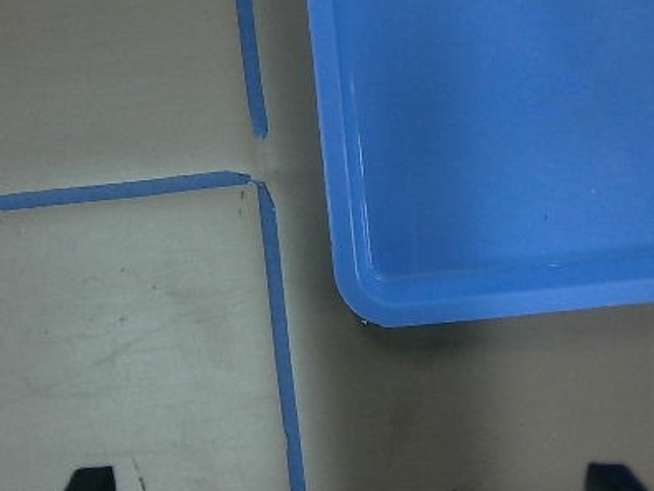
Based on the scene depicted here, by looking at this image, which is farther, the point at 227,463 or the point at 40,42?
the point at 227,463

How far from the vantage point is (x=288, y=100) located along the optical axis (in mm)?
475

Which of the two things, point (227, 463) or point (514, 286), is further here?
point (227, 463)

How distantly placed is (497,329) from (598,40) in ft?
0.631

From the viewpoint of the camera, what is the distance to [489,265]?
0.496 m

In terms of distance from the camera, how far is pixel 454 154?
484 millimetres

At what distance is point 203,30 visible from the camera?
1.528 ft

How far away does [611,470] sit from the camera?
14.5 centimetres

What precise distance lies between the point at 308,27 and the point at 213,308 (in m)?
0.188

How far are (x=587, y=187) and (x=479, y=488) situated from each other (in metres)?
0.209

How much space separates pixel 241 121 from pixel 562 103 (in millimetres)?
201

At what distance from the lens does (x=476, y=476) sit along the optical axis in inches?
20.42

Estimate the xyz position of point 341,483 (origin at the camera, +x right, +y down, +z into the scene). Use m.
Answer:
(0.009, 0.156, 0.516)

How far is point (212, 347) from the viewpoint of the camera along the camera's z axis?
0.498 metres

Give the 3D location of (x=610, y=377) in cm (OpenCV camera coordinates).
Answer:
(18.3, 8.5, 51.1)

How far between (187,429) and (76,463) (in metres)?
0.077

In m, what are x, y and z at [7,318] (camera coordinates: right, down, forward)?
(-0.206, 0.047, 0.490)

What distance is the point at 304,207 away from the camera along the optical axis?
0.486m

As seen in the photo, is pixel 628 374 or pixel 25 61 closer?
pixel 25 61

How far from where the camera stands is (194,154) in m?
0.478

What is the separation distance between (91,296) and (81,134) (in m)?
0.104
